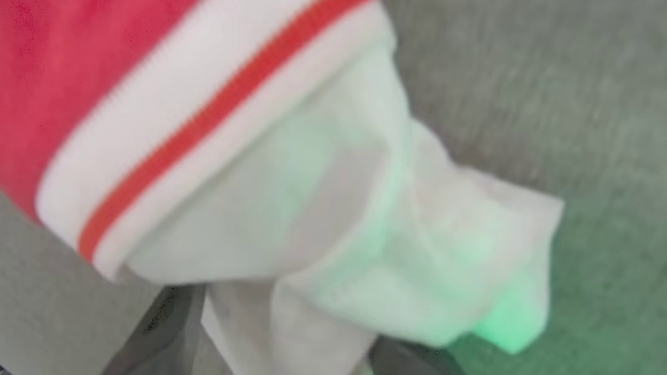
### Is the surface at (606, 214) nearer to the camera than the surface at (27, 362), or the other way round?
The surface at (606, 214).

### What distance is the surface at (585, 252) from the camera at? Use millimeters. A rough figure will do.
89 mm.

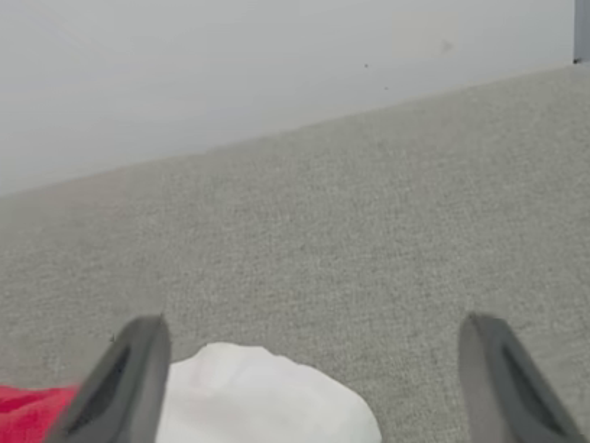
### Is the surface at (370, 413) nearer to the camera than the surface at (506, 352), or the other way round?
The surface at (506, 352).

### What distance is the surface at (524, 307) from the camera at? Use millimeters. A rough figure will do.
275 mm.

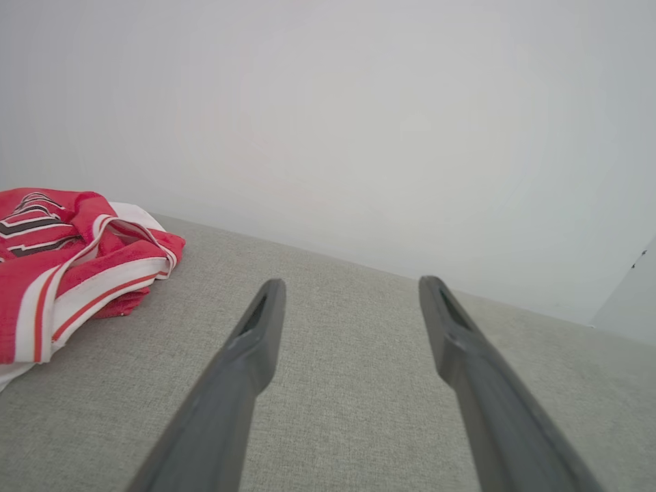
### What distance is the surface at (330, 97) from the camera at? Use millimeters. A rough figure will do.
455 mm.

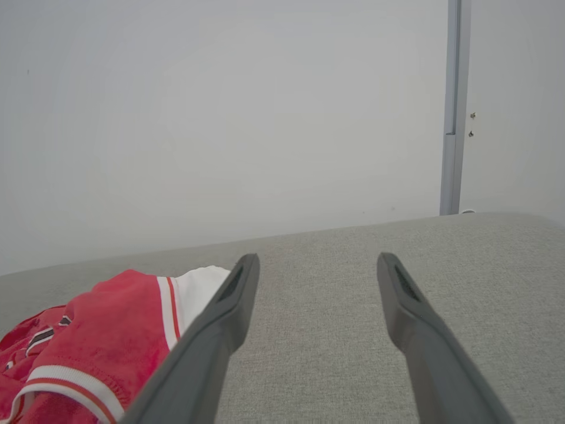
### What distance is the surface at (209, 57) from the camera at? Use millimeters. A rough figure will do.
543 mm.

